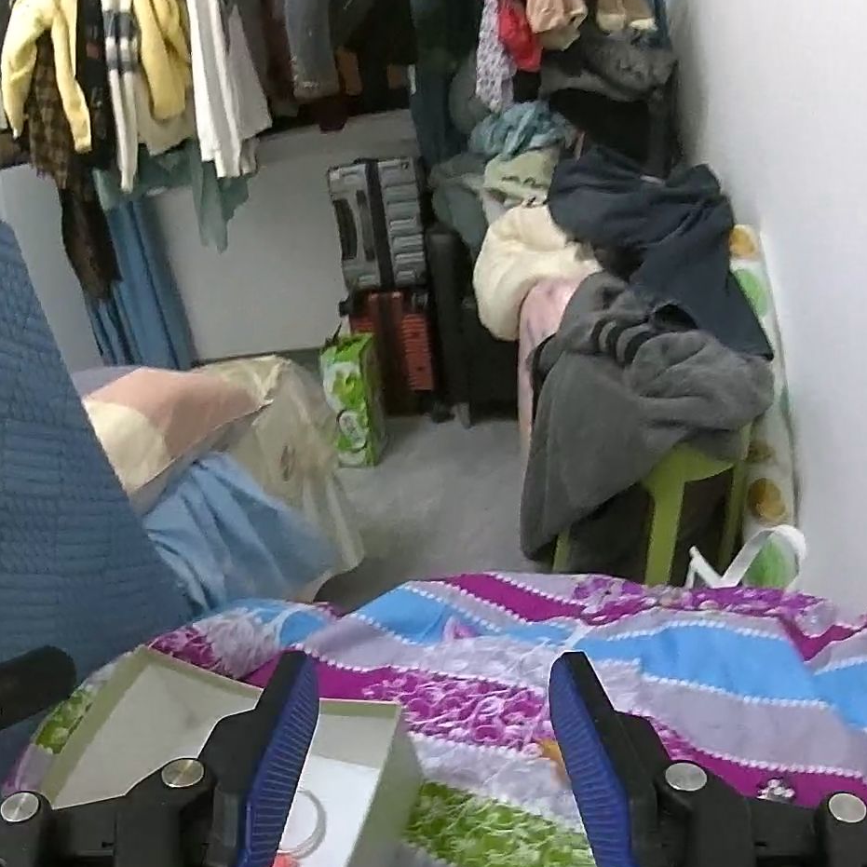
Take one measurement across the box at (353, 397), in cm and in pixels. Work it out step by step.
True size ≈ 37.1 cm
Edge pixels: (344, 337), (365, 466)
Size in pixels = √((365 − 344)² + (466 − 337)²) = 131 px
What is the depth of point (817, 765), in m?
0.35
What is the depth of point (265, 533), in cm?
72.4
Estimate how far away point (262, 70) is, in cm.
120.8
